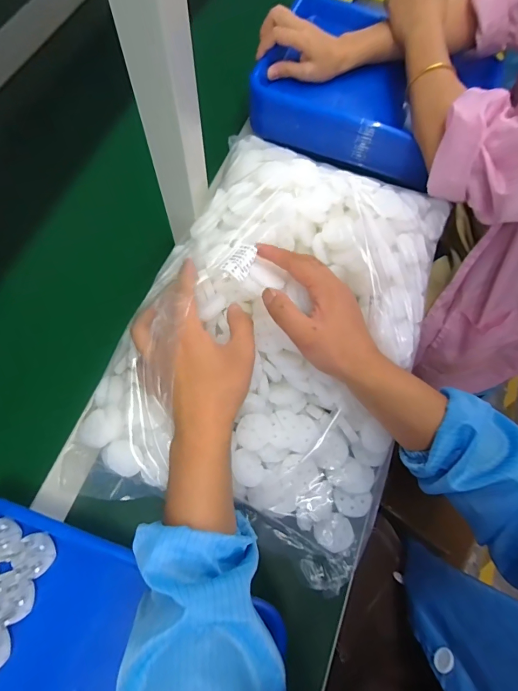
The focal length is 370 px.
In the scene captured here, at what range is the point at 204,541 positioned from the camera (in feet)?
0.882

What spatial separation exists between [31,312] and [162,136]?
480 mm

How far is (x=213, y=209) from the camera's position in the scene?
1.417 feet

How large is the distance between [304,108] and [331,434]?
0.439m

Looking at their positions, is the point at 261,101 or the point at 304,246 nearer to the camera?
the point at 304,246

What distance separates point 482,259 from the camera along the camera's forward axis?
1.895 ft

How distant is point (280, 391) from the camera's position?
40.3 centimetres

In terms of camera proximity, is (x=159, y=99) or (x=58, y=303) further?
(x=58, y=303)

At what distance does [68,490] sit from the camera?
1.298 ft

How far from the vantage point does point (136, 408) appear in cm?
36.8

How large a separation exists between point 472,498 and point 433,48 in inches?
20.46

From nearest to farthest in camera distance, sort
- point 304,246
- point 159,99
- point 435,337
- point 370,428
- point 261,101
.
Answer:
point 159,99
point 370,428
point 304,246
point 261,101
point 435,337

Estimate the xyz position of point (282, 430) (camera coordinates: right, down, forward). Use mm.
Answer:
(24, 87, 383)

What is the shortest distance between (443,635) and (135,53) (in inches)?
22.09

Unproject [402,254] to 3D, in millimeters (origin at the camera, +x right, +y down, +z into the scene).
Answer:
(167, -106, 434)

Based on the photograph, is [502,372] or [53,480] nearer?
[53,480]

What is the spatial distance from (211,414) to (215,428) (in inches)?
0.47

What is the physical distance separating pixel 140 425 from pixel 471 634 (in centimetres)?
34.5

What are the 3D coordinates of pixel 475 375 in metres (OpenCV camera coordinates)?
(0.457, 0.063, 0.787)

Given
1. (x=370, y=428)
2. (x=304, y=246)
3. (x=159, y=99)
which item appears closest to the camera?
(x=159, y=99)

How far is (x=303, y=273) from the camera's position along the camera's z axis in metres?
0.362

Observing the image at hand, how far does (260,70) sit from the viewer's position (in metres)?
0.516

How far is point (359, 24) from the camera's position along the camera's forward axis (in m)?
0.571
